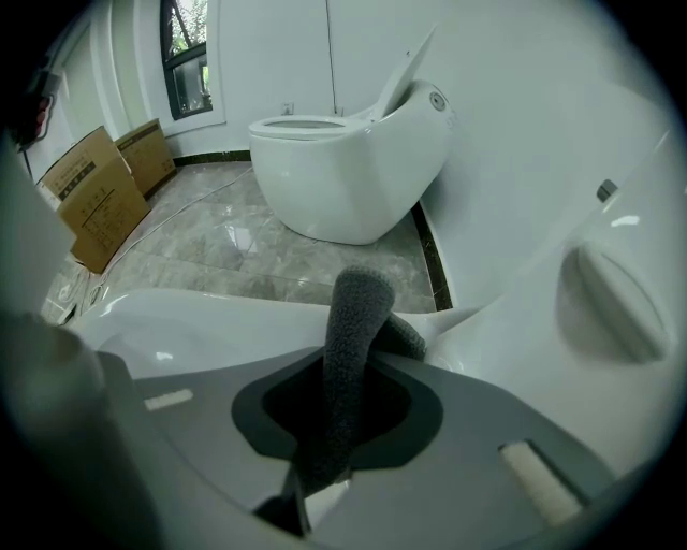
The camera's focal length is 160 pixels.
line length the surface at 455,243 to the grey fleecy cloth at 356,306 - 65 centimeters
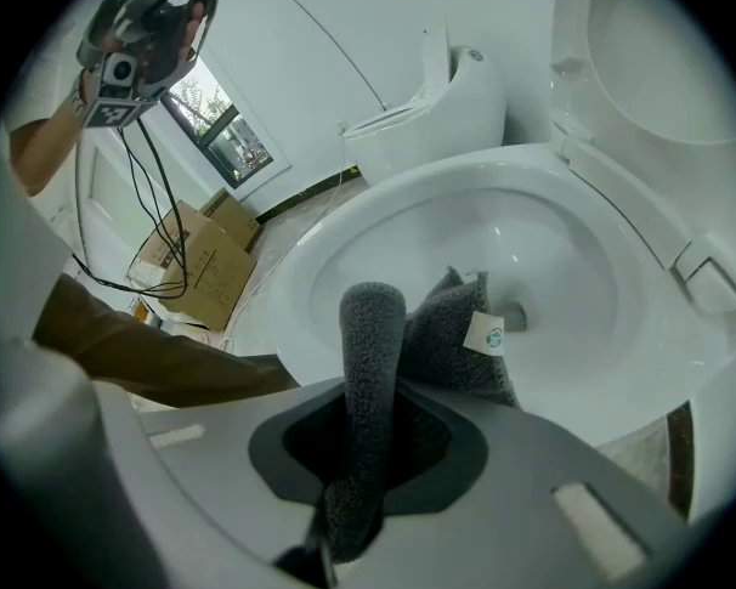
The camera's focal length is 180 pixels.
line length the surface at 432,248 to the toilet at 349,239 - 15 centimeters
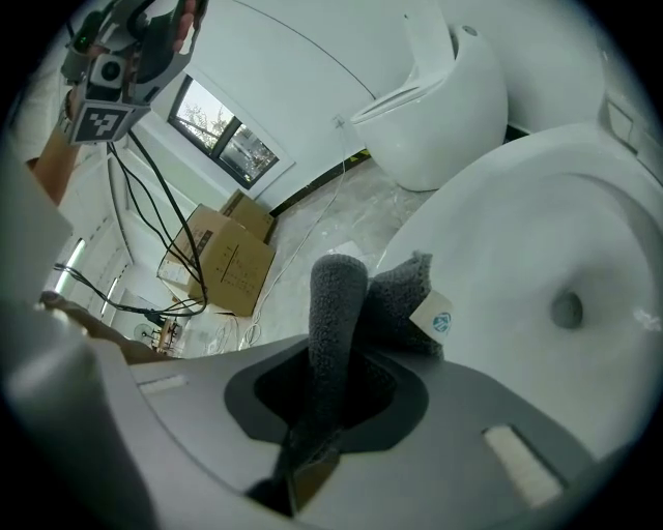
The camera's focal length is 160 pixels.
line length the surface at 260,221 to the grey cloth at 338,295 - 166 centimeters
